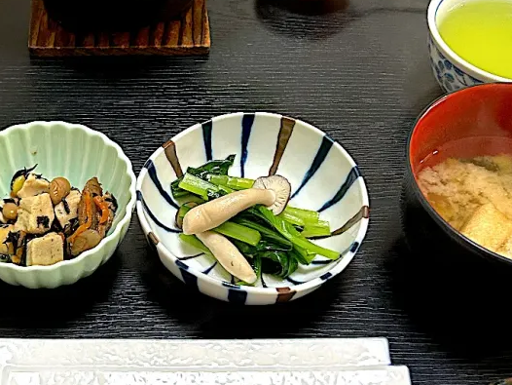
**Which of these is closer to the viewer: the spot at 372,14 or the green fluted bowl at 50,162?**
The green fluted bowl at 50,162 is closer.

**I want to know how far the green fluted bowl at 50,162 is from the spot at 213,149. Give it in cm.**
9 cm or so.

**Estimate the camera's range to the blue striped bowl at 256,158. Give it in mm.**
I'd estimate 625 mm.

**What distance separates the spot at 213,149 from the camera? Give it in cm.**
I'd estimate 62 cm.

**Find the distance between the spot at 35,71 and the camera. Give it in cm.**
Estimated at 69 cm.

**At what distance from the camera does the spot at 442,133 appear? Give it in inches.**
About 23 in from the camera.

